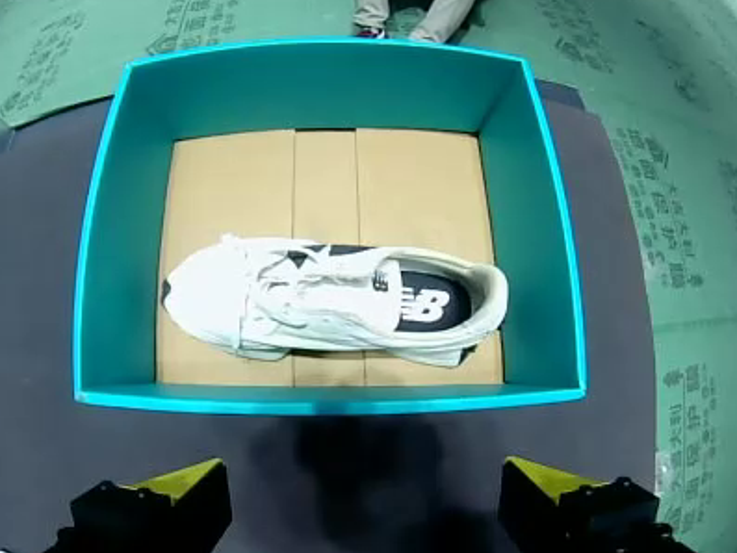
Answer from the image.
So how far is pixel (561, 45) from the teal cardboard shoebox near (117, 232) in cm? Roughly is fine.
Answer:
212
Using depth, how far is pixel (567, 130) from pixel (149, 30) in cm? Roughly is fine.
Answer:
190
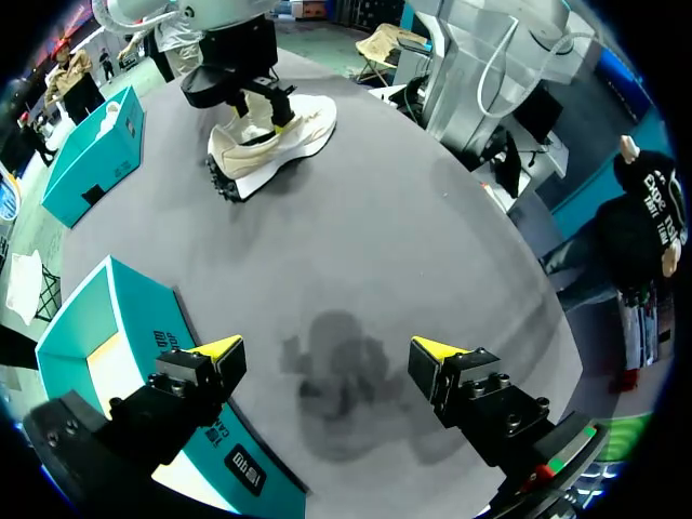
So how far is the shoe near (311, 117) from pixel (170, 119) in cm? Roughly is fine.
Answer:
47
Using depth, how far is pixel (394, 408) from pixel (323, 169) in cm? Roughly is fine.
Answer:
39
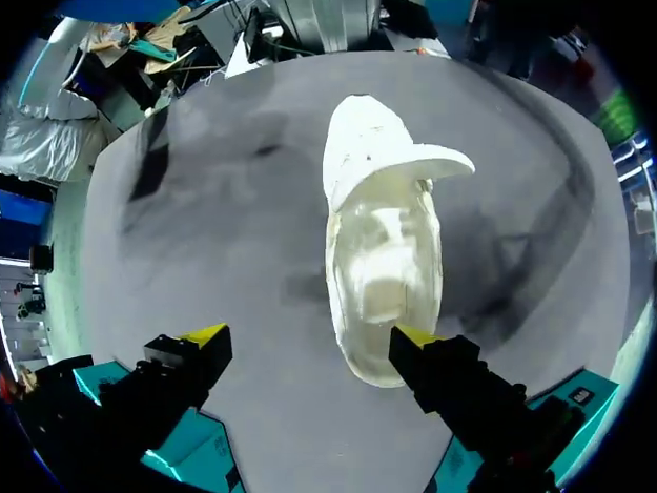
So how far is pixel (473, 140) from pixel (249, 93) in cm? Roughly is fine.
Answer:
35
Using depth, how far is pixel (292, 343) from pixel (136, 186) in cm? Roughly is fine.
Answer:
42
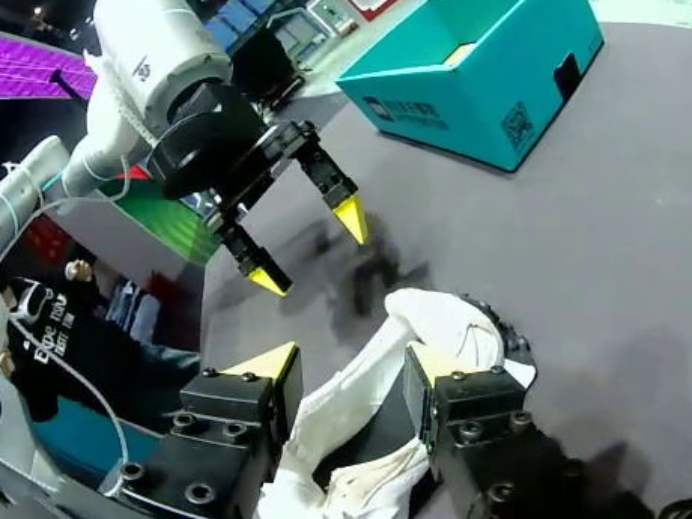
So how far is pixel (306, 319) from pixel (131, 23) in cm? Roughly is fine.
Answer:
41
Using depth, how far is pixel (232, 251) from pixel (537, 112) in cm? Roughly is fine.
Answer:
35
